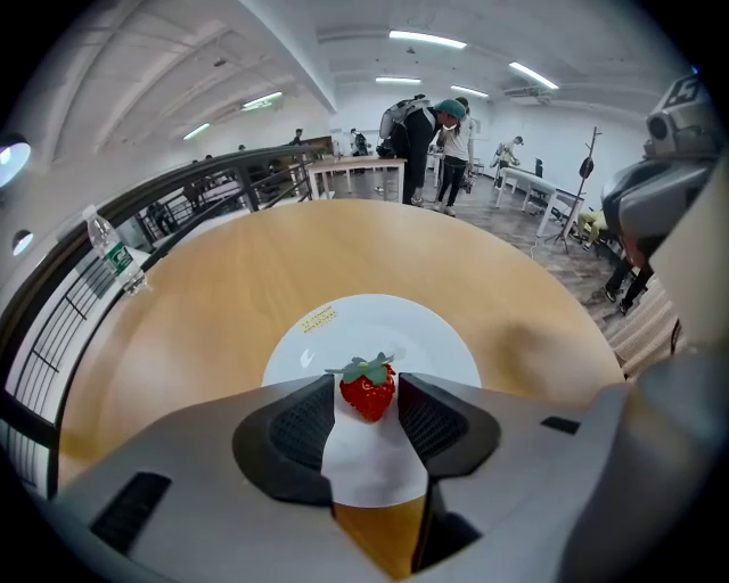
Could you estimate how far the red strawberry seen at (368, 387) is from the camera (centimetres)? 9.1 centimetres
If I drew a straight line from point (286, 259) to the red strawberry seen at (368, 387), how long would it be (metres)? 0.209 metres
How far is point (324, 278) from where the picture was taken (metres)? 0.197 metres
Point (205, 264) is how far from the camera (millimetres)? 246 millimetres
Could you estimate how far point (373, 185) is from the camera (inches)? 133.7 inches
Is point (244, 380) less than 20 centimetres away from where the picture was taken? yes
